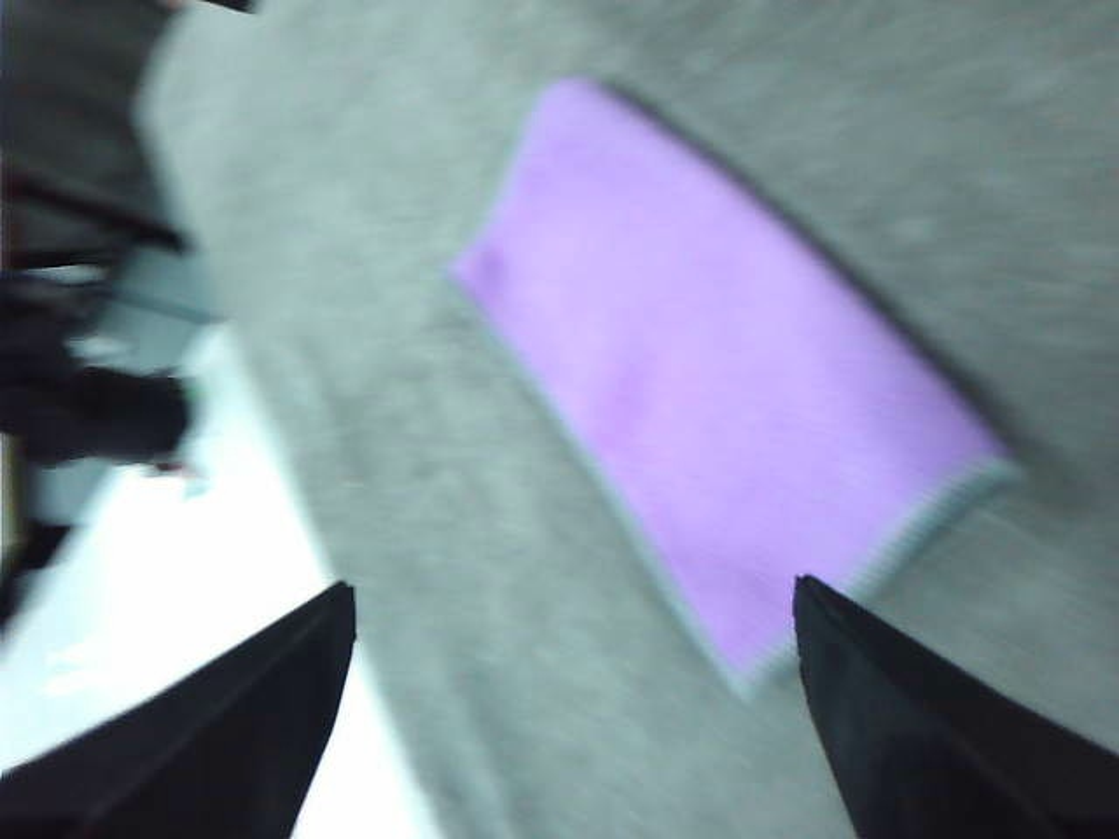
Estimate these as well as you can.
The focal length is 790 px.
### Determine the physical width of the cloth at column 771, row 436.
Approx. 4.5 in.

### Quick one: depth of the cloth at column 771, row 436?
Approx. 10.4 in.

